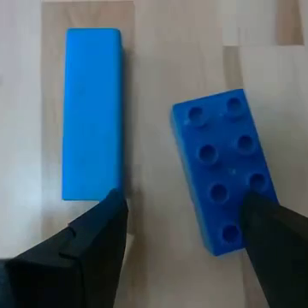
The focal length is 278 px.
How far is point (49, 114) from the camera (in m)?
0.13
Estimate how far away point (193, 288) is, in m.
0.13
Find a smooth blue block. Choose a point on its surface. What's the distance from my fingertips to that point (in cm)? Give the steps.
Where the fingertips would meet: pixel (182, 205), depth ≈ 11.0 cm
Smooth blue block: pixel (92, 111), depth ≈ 11.7 cm
Ahead = object depth - fingertip depth = 11.7 - 11.0 = 0.7 cm
Right of the fingertips ≈ -3.7 cm
Down from the fingertips ≈ -3.8 cm
Straight-line distance = √(ahead² + right² + down²) = √(0.7² + (-3.7)² + (-3.8)²) = 5.3 cm
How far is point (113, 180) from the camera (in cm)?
11.4
